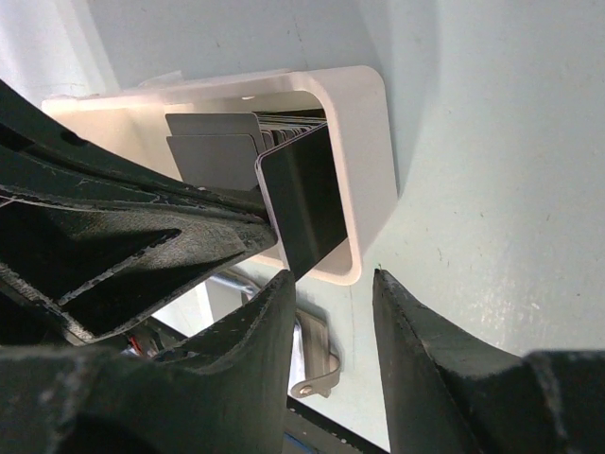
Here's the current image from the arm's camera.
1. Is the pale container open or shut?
The pale container is open.
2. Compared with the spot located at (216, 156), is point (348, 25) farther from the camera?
No.
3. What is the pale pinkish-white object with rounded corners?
An open box-like holder
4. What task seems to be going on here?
Handling flat pieces in a container
